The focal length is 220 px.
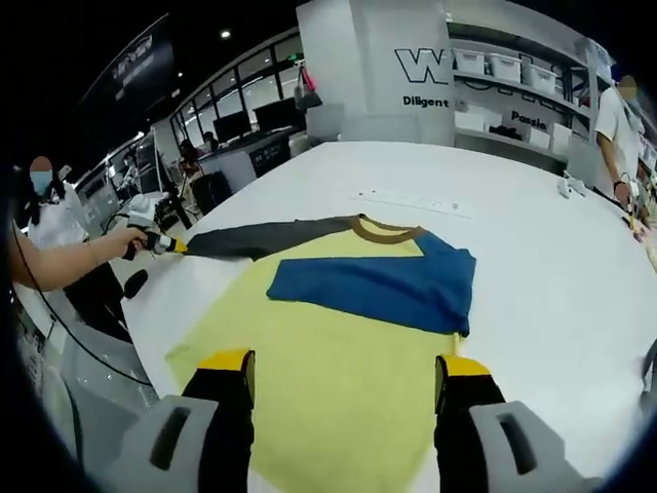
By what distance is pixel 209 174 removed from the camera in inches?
84.35

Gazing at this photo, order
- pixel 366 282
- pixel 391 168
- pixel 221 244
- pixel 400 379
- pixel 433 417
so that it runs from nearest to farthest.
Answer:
pixel 433 417 < pixel 400 379 < pixel 366 282 < pixel 221 244 < pixel 391 168

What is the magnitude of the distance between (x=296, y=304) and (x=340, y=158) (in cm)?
67.6

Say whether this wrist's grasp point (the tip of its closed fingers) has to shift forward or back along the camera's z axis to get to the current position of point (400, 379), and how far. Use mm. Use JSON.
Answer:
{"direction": "forward", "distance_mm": 69}

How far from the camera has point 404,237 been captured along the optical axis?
35.4 centimetres

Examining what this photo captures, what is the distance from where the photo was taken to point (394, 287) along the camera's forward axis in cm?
28.3

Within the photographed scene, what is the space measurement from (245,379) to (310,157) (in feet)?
3.10

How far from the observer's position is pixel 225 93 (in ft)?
10.17

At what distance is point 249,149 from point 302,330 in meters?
2.16

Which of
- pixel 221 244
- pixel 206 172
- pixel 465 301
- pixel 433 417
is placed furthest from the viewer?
pixel 206 172

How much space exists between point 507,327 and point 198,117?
619.6 cm

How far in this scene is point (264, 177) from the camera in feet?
2.57

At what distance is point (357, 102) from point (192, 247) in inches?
93.23

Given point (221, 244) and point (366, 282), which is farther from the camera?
point (221, 244)

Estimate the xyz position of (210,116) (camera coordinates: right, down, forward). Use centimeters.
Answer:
(-299.2, -327.0, 356.9)

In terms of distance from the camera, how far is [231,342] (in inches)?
10.18

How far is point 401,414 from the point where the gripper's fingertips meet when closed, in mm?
120

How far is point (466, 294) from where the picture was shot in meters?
0.24

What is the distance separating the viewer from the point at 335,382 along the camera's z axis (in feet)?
0.68

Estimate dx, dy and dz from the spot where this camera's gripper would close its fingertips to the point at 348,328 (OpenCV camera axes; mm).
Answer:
(-1, 32, 128)

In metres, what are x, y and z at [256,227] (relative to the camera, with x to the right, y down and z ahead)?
(-0.194, -0.069, 0.472)

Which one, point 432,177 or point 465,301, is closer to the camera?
point 465,301

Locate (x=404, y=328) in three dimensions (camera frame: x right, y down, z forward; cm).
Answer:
(7.8, 8.5, 24.3)

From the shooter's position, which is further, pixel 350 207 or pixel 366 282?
pixel 350 207

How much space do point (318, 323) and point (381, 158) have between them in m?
0.67

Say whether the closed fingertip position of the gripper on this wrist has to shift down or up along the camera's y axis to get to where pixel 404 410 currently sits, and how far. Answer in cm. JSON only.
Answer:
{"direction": "down", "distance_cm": 9.8}

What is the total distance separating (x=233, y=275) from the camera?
0.37 meters
